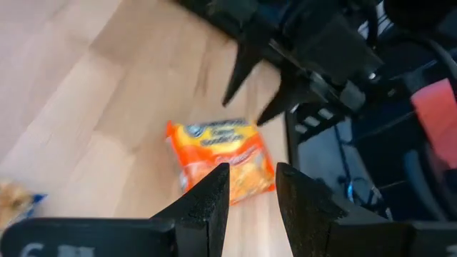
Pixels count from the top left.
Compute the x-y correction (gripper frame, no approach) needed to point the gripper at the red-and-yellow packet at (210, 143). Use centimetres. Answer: left by 3.5; down by 5.4
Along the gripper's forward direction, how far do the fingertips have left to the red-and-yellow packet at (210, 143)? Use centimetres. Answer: 15.9
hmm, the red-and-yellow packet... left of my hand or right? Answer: left
